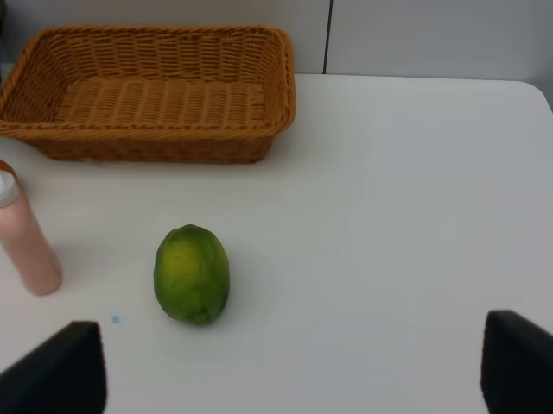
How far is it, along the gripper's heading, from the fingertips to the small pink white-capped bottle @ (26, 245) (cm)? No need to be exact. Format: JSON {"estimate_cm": 26}
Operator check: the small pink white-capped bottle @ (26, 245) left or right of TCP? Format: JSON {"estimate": "left"}
